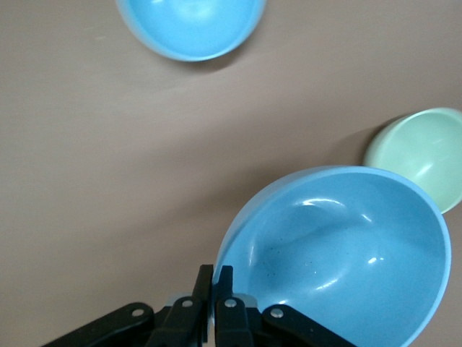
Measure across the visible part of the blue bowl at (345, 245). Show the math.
True span ≈ 12.4 cm
Edges: (241, 210), (446, 285)
Span in the image = √((446 − 241)² + (285 − 210)²) = 218 px
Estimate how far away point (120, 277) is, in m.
0.373
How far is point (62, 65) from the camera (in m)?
0.310
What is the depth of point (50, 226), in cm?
34.7
